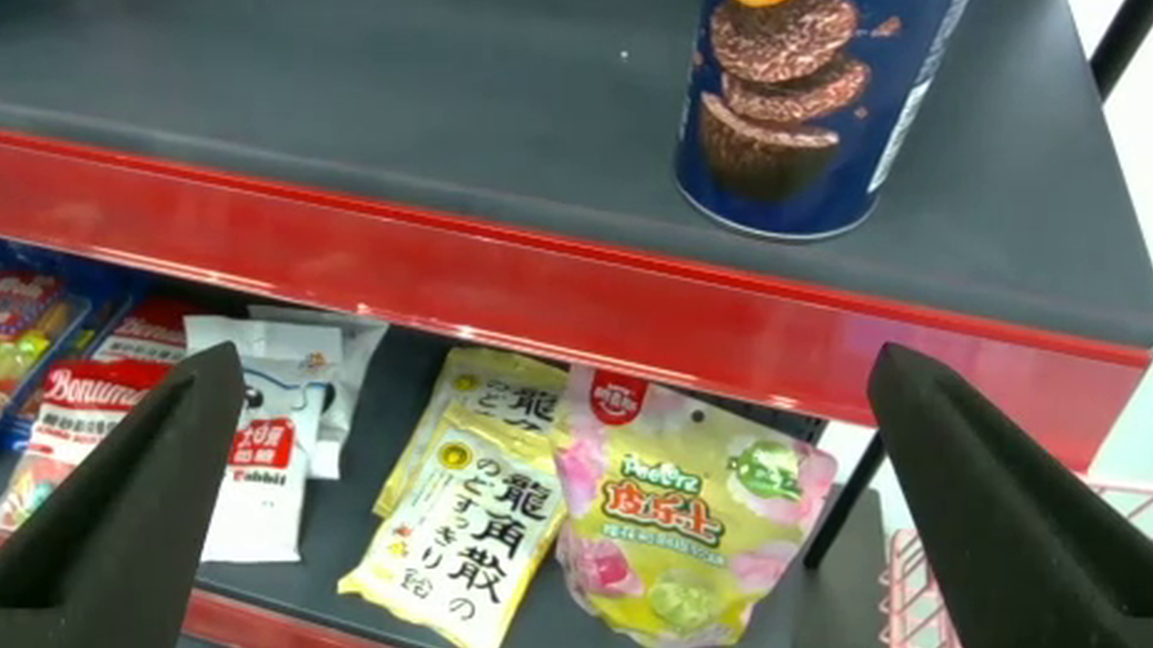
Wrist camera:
The true width of the yellow snack bag located at 455,552 is 12.3 centimetres.
Going straight from the yellow snack bag located at 455,552 to the navy can located at 826,23 covers 51.2 centimetres.
The estimated length of the yellow snack bag located at 455,552 is 18.5 centimetres.
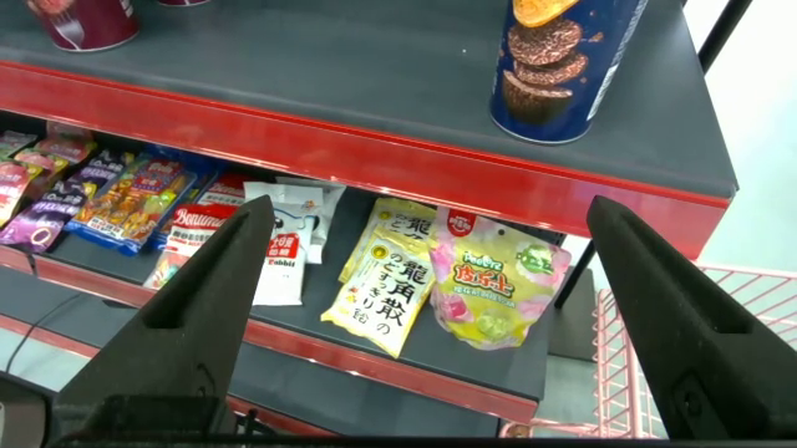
Going straight from the navy can located at 565,35 to the yellow snack bag located at 375,310 covers 51.5 centimetres.
